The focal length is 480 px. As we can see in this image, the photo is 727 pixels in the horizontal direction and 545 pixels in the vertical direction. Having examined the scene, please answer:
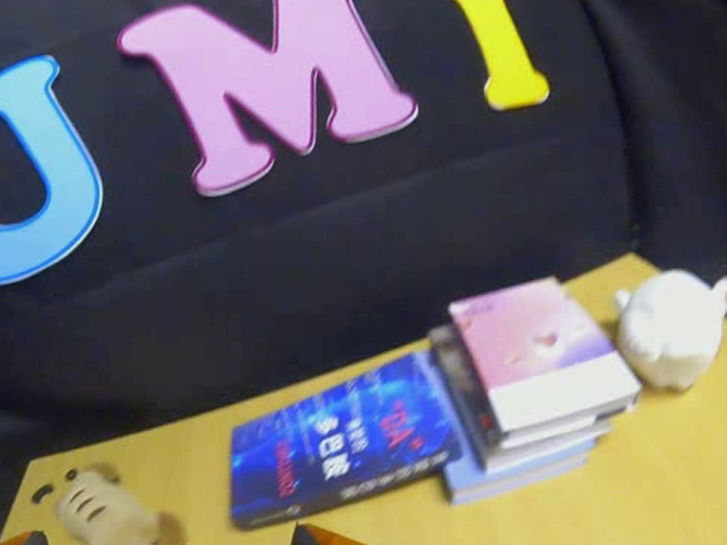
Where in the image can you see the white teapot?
(668, 329)

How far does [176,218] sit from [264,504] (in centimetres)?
43.6

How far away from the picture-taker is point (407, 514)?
46.1cm

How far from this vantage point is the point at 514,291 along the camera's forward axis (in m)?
0.679

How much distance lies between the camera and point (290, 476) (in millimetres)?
491

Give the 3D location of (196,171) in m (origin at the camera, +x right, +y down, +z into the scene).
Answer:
(-0.212, -0.160, 0.611)

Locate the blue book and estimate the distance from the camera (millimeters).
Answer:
[342,445], 514 millimeters

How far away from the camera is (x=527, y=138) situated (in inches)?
30.28

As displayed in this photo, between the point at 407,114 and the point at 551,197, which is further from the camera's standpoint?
the point at 551,197

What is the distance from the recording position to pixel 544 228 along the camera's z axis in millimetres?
829

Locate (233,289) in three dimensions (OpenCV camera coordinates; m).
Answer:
(-0.188, 0.028, 0.685)

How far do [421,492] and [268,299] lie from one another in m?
0.382

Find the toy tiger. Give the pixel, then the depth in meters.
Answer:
(113, 533), 0.417 meters

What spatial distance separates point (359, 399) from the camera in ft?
1.898

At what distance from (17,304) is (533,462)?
733 millimetres

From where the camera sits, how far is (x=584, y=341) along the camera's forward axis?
538 millimetres

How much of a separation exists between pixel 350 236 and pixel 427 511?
434 millimetres

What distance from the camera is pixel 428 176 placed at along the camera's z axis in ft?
2.383

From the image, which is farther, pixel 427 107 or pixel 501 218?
pixel 501 218

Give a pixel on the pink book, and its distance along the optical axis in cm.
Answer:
(542, 356), 53.1 cm

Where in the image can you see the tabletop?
(690,533)
